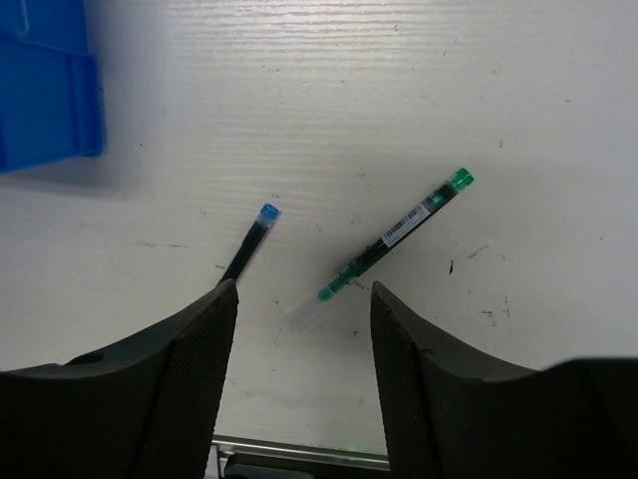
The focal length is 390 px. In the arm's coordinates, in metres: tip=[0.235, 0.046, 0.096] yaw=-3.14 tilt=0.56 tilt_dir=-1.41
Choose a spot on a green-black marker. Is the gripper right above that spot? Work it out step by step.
Green-black marker: at (304, 314)
Where the gripper would land: (323, 225)
Error right in the picture ≈ -0.012 m
Error up in the picture ≈ -0.062 m
Picture right, in the arm's axes = (cos(yaw), sin(yaw)) = (cos(-3.14), sin(-3.14)) = (-1.000, -0.002)
Picture up, in the arm's axes = (-sin(yaw), cos(yaw)) = (0.002, -1.000)
Move = error right * picture right + error up * picture up = -0.012 * (-1.000, -0.002) + (-0.062) * (0.002, -1.000) = (0.012, 0.062) m
Goal = tip + move = (0.235, 0.046) + (0.012, 0.062) = (0.247, 0.108) m
Distance to move = sqrt(0.012^2 + 0.062^2) = 0.063 m
Lined up (within 0.02 m)? 0.063 >= 0.02, so no
